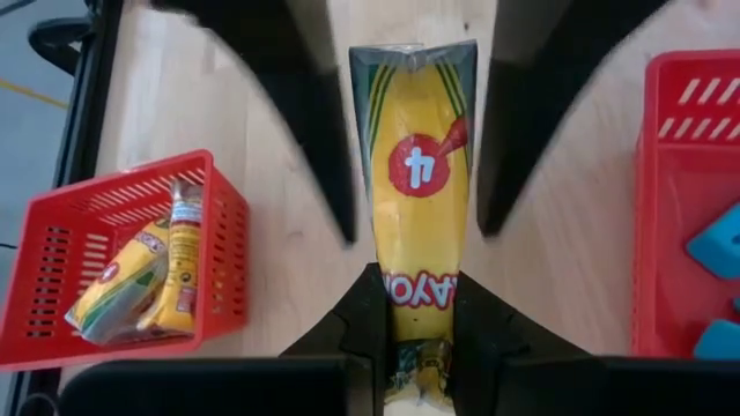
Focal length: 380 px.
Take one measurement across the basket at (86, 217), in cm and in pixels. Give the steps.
True size: about 14.9 cm
Opposite edges: (14, 269), (246, 247)
Apparent size = sqrt((246 - 14)^2 + (269 - 247)^2) = 233 px
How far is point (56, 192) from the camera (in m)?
0.25
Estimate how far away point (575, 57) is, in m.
0.07
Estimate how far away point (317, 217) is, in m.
0.25
